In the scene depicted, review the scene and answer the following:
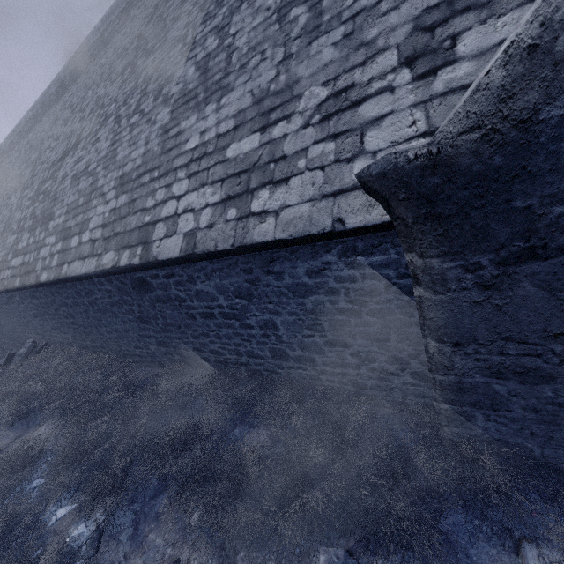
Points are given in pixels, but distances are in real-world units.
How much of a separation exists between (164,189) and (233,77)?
1.88 m

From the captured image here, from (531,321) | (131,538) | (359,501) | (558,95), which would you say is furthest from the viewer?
(131,538)

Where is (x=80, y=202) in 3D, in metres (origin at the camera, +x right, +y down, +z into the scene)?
(-4.52, -1.79, 6.33)

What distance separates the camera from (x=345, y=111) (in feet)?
8.93

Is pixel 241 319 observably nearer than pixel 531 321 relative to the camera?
No

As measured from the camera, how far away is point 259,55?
3715 millimetres

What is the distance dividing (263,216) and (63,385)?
8.11m

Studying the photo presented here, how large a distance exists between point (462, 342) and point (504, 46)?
6.33ft

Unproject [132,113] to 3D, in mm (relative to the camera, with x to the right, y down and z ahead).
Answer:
(-3052, -3448, 5762)

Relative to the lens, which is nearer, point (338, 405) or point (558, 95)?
point (558, 95)

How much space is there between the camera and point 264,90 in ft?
11.5

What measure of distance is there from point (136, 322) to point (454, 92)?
6.26 m

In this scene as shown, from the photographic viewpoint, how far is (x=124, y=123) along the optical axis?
5879mm

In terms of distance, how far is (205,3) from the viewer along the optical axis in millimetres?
5016

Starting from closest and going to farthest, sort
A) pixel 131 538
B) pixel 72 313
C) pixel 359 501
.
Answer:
pixel 359 501 → pixel 131 538 → pixel 72 313

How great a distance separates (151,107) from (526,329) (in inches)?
254

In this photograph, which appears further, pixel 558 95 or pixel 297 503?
pixel 297 503

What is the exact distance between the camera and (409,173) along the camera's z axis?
1.78m

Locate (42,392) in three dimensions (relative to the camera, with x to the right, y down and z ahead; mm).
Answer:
(-6337, 2929, 7469)

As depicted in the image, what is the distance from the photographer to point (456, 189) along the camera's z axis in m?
1.71

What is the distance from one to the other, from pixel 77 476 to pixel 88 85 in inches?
421

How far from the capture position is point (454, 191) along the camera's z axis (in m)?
1.72

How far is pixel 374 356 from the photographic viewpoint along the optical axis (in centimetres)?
343
